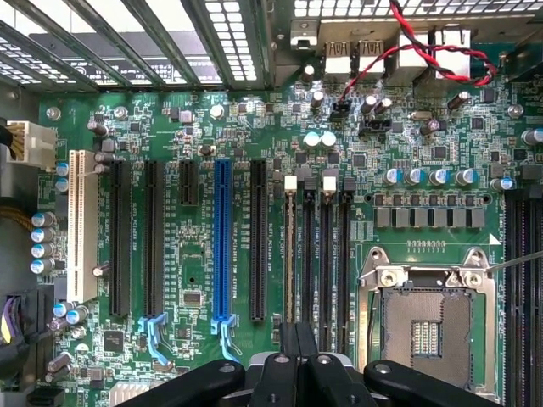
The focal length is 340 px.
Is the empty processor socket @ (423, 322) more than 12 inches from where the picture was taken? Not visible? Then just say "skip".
Nope.

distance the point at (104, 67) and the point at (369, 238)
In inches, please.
7 inches.

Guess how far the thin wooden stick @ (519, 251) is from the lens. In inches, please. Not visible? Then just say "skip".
skip

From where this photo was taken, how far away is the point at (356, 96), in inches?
8 inches.

